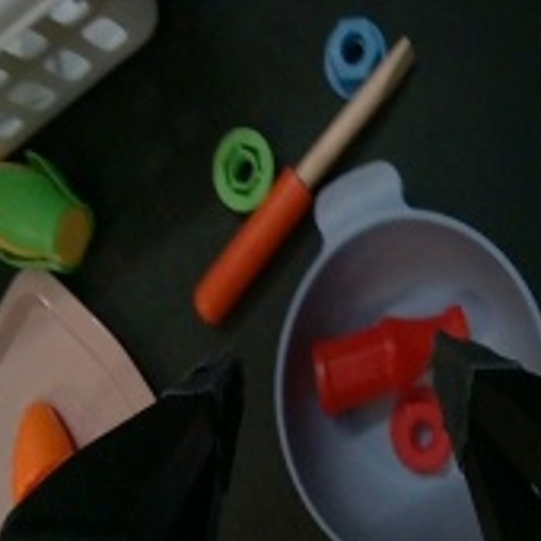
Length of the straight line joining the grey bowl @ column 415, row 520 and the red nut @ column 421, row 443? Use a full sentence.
Measured point to point, the grey bowl @ column 415, row 520 and the red nut @ column 421, row 443 are 1.1 inches apart.

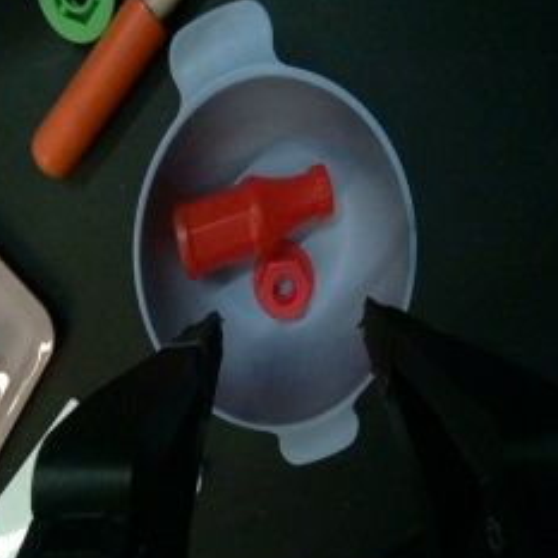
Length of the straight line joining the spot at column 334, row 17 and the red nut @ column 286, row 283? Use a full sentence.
Measured point to point, the spot at column 334, row 17 and the red nut @ column 286, row 283 are 4.1 inches apart.

